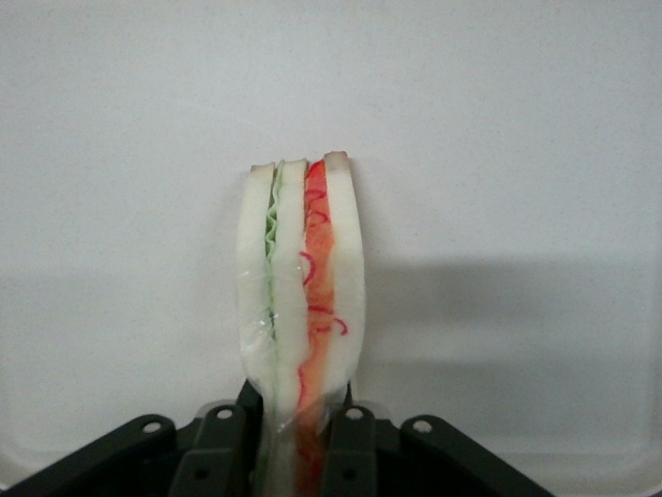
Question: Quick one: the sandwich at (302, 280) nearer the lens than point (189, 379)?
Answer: Yes.

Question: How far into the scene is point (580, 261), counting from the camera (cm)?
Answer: Around 19.5 centimeters.

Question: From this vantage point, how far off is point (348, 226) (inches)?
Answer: Around 5.7 inches.

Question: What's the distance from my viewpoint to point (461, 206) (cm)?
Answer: Around 19.5 centimeters.

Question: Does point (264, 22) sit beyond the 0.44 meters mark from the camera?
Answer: No.

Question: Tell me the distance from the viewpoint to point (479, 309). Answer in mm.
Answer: Around 202 millimeters.

